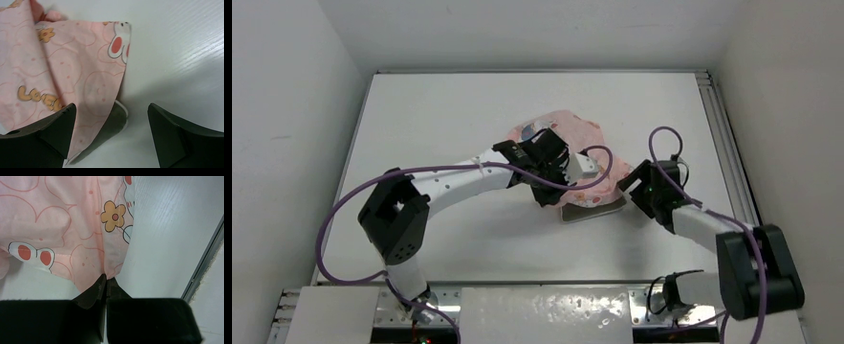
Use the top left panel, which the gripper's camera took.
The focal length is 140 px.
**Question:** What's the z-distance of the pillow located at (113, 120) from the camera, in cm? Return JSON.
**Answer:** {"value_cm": 19.7}

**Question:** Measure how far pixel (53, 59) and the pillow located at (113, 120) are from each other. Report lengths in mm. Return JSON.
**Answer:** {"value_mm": 117}

